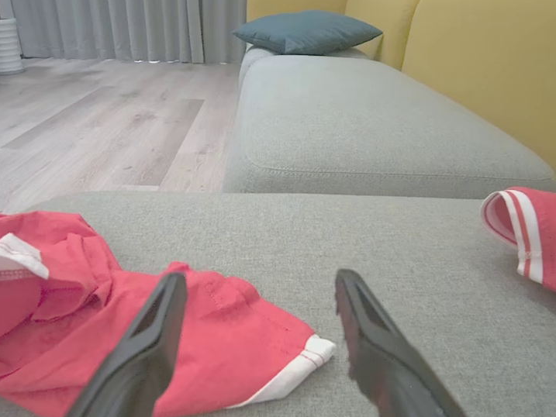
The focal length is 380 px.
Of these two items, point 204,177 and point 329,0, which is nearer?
point 204,177

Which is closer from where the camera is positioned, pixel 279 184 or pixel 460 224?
pixel 460 224

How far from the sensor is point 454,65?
3.735 ft

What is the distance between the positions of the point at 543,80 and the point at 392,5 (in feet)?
3.537

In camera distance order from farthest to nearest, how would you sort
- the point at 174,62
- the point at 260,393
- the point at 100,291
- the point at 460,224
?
1. the point at 174,62
2. the point at 460,224
3. the point at 100,291
4. the point at 260,393

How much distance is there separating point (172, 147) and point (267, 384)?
151.9 cm

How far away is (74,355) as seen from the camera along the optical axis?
0.185 metres

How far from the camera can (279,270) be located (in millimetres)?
291

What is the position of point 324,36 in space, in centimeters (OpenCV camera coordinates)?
(18.5, -68.9, 161.4)

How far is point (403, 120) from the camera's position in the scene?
2.400ft

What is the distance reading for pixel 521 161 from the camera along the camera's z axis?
660 millimetres

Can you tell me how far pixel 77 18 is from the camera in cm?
337.3

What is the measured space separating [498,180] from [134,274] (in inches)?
23.13

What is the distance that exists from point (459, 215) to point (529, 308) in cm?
14.7

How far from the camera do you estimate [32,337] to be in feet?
0.664

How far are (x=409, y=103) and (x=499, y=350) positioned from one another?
0.725 meters

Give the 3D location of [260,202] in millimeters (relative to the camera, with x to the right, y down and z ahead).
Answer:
(-19, -6, 412)

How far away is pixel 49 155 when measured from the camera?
1469 millimetres

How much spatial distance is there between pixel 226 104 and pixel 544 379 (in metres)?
2.235

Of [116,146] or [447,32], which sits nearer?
[447,32]

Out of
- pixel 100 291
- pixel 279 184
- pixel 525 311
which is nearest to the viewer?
pixel 100 291

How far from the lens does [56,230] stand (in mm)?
297

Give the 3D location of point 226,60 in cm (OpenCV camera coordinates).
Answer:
(-47.8, -135.0, 359.8)
